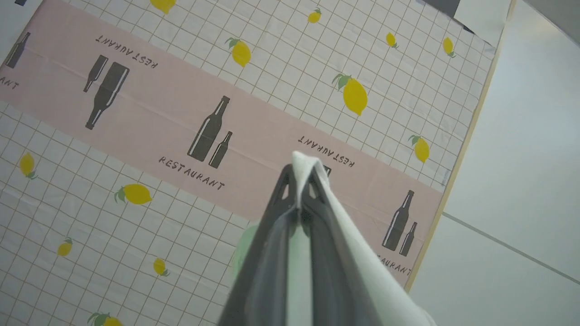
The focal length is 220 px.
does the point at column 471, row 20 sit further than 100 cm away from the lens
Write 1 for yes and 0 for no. 0
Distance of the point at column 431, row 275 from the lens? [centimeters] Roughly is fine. 81 cm
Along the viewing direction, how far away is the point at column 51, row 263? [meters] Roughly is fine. 0.50 m
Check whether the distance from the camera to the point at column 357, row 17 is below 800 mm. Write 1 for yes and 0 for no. 1
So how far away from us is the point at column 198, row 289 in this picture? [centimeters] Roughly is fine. 53 cm
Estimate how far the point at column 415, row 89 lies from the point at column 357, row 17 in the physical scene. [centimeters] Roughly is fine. 26 cm
